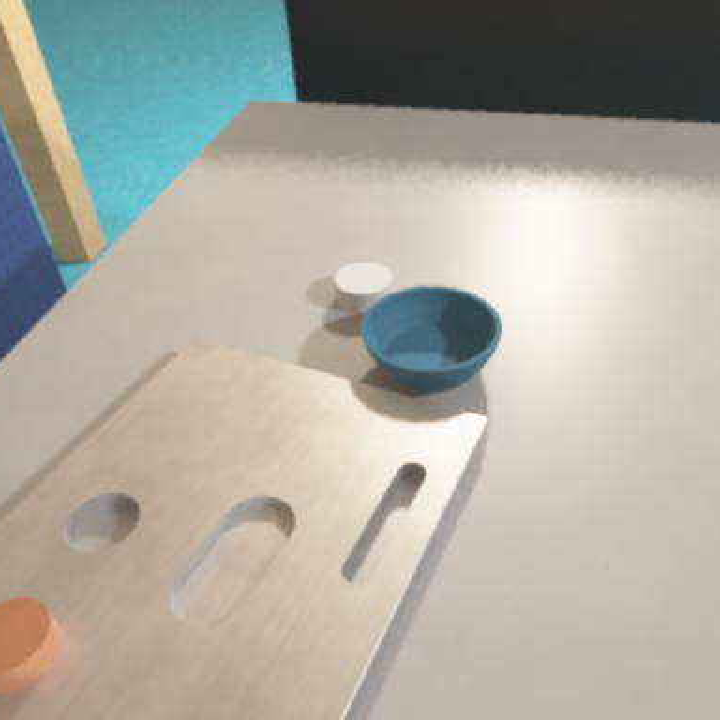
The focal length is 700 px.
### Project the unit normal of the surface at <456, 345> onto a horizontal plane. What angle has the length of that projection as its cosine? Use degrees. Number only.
90

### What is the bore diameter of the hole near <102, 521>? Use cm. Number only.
3

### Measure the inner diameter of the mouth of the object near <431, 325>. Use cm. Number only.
7

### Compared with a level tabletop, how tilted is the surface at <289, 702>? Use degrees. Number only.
0

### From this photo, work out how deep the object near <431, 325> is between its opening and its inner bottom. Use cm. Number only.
2

